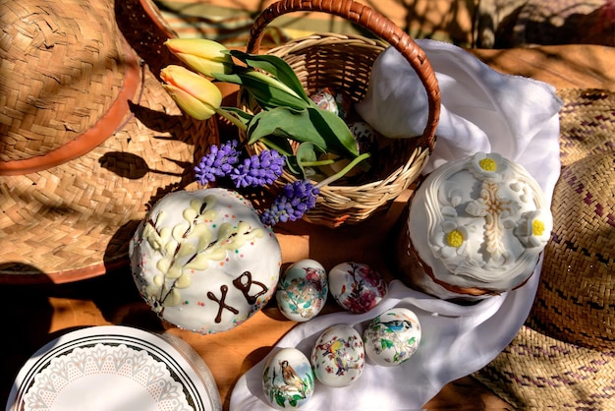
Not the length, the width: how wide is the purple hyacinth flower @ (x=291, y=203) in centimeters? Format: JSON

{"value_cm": 2.8}

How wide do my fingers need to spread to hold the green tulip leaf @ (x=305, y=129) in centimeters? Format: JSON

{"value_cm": 3.2}

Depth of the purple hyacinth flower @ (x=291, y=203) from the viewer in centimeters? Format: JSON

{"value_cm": 63.1}

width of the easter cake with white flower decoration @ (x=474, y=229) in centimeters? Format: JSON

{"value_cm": 14.0}

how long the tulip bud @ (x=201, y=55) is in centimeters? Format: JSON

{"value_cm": 6.0}

